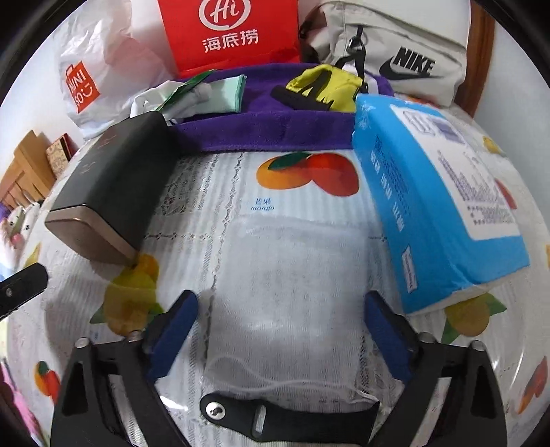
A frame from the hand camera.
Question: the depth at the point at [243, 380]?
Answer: 9.1 cm

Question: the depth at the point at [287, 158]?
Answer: 17.6 cm

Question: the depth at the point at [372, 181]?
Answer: 14.3 cm

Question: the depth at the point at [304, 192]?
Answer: 15.6 cm

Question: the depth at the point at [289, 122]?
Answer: 16.1 cm

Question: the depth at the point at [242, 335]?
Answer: 10.5 cm

